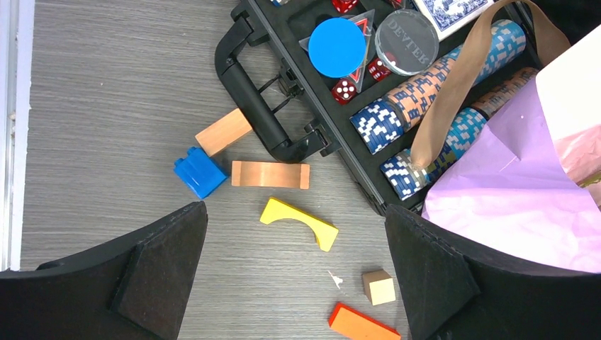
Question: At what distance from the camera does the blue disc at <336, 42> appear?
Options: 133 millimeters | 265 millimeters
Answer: 265 millimeters

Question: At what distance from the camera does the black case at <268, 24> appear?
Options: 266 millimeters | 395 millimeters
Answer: 266 millimeters

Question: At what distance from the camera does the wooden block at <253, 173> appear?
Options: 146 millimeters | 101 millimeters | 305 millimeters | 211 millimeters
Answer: 305 millimeters

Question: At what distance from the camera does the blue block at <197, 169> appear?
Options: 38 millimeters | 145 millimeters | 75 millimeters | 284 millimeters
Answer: 284 millimeters

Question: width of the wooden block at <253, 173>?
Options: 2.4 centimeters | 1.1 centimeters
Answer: 2.4 centimeters

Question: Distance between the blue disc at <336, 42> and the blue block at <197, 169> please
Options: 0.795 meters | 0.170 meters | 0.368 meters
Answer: 0.170 meters

